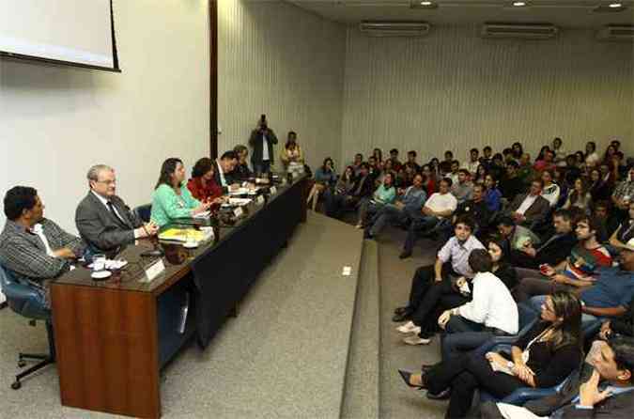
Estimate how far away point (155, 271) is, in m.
2.280
